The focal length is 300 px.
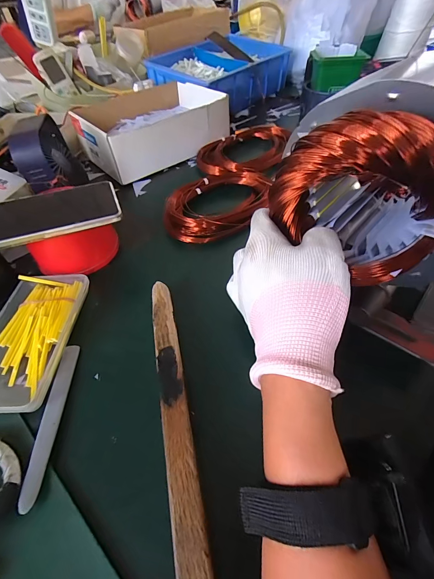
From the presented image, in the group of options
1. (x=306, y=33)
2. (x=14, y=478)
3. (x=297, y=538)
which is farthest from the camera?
(x=306, y=33)

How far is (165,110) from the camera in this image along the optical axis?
632mm

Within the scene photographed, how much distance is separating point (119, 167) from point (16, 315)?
11.17 inches

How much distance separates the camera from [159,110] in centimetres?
62.5

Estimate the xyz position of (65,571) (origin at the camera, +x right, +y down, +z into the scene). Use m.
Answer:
(-0.095, 0.177, 0.187)

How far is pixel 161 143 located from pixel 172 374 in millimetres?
411

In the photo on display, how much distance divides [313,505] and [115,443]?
0.160 meters

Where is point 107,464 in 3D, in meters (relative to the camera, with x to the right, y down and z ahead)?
(-0.083, 0.132, 0.226)

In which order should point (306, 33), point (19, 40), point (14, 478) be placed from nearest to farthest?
point (14, 478) → point (19, 40) → point (306, 33)

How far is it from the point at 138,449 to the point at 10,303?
0.210m

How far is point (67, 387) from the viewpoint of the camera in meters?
0.265

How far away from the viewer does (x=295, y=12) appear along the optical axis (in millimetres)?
689

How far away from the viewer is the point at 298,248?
201 millimetres

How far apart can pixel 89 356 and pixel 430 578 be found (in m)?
0.392

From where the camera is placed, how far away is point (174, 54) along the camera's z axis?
2.267ft

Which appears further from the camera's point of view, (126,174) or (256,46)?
(256,46)

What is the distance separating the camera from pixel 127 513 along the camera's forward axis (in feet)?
0.679

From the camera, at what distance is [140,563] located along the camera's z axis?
0.615 ft

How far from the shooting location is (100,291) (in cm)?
34.5

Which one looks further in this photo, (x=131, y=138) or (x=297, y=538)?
(x=131, y=138)

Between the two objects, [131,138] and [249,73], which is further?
[249,73]

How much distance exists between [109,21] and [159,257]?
1.807m

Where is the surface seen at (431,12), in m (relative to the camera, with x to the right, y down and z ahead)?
(0.494, -0.638, 0.683)
